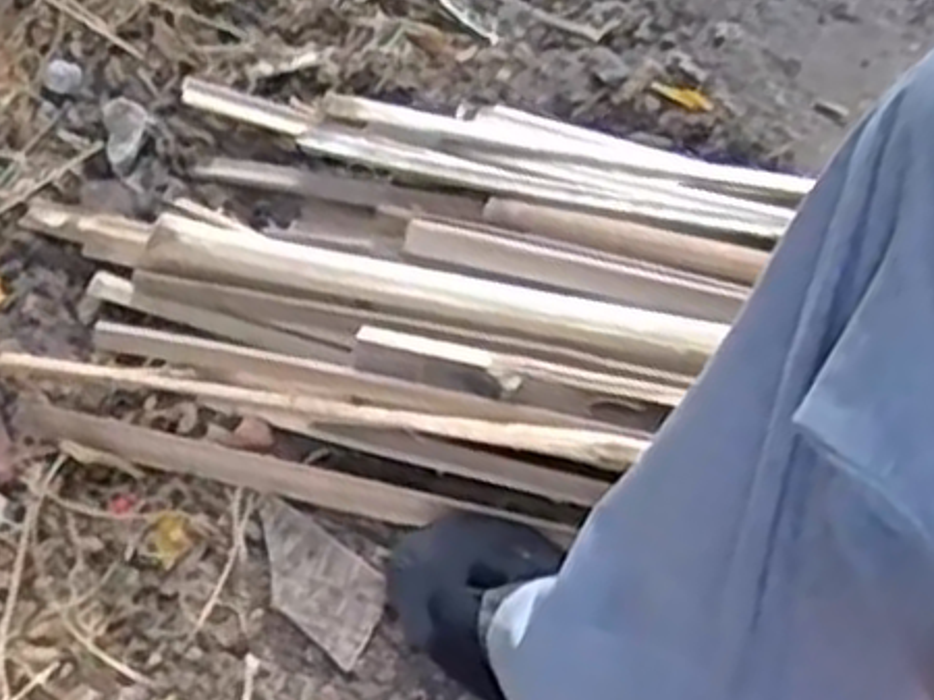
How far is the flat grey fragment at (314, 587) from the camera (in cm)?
85.8
